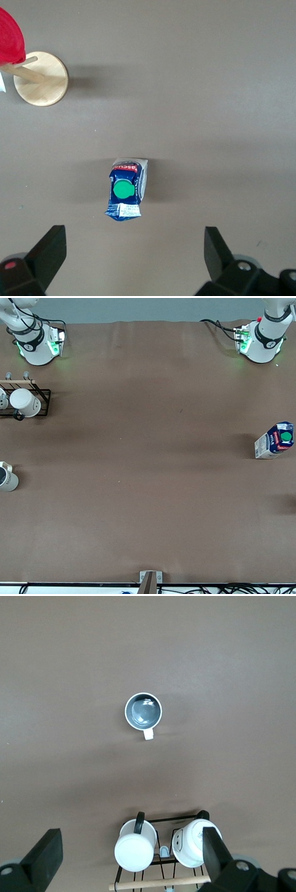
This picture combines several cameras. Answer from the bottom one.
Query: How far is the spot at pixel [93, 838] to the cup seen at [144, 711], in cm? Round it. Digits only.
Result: 39
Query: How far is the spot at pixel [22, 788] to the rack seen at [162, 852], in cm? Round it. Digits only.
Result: 43
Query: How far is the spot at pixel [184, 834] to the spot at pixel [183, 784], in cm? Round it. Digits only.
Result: 15
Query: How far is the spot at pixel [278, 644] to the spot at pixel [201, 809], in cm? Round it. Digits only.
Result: 46
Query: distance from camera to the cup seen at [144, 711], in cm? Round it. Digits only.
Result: 62
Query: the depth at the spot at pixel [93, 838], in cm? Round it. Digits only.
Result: 69
